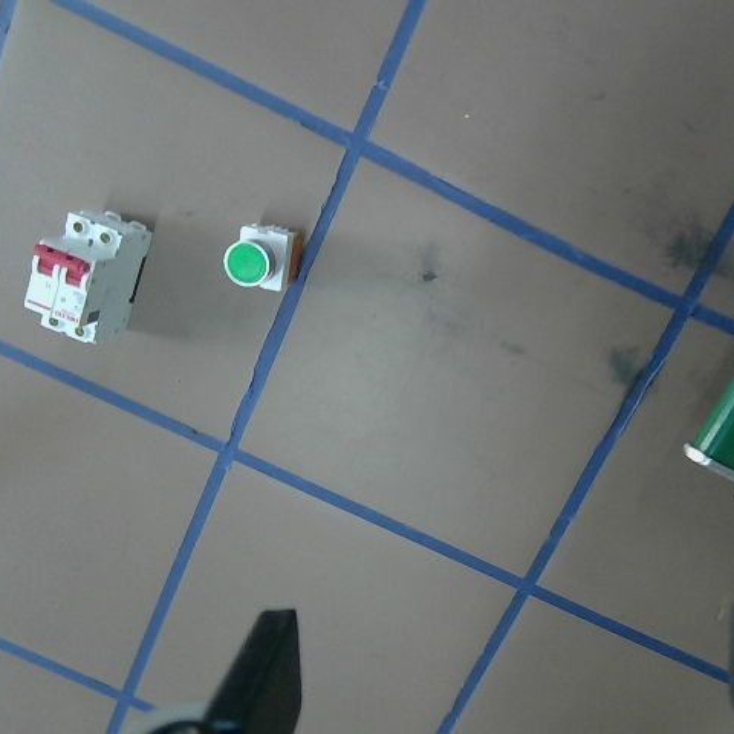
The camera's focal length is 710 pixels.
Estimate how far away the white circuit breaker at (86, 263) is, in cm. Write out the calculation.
True size ≈ 8.1 cm
Edge pixels: (67, 334), (101, 213)
Apparent size = √((101 − 67)² + (334 − 213)²) = 126 px
Depth = focal length × true size ÷ apparent size = 710 × 8.1 ÷ 126 = 45.6 cm
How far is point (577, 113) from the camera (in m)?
0.452
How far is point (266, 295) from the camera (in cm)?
48.8
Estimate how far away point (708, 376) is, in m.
0.487
